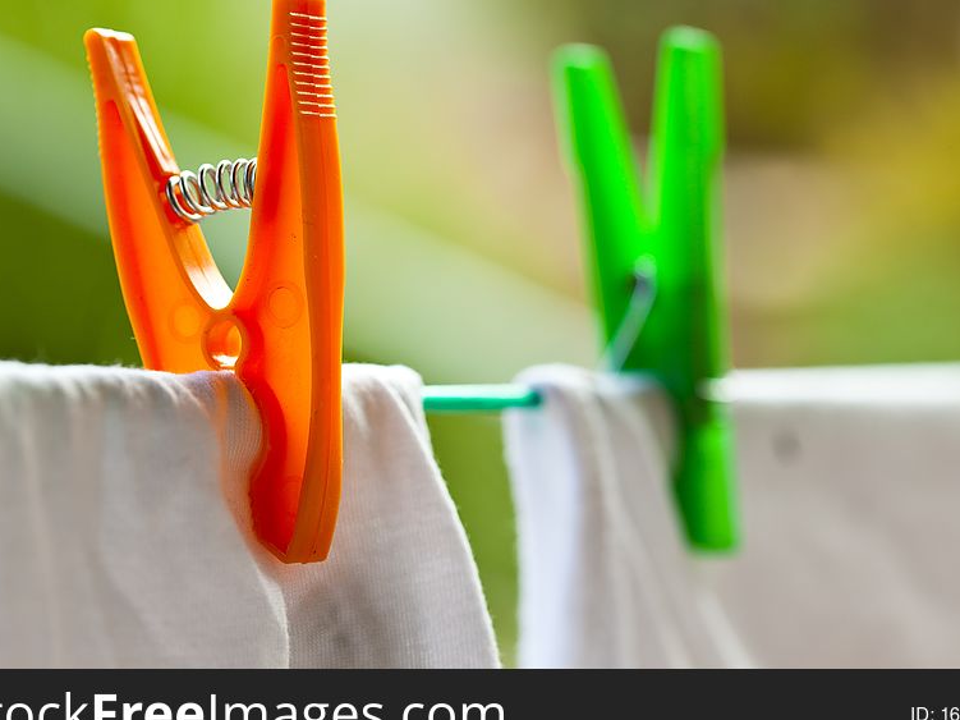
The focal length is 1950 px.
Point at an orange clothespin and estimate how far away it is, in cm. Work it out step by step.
Position in the image: (274, 265)
Opposite edges: (128, 35), (308, 560)
Size in the image = sqrt((308 - 128)**2 + (560 - 35)**2) = 555 px
Actual size ~ 7.2 cm
Distance from the camera = focal length * actual size / size in the image = 1950 * 7.2 / 555 = 25.3 cm
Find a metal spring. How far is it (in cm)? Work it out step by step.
Position in the image: (212, 188)
Opposite edges: (168, 202), (255, 174)
Size in the image = sqrt((255 - 168)**2 + (202 - 174)**2) = 91 px
Actual size ~ 1.2 cm
Distance from the camera = focal length * actual size / size in the image = 1950 * 1.2 / 91 = 25.7 cm
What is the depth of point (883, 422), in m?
0.38
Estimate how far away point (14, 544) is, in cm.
23.5
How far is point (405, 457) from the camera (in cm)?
26.9
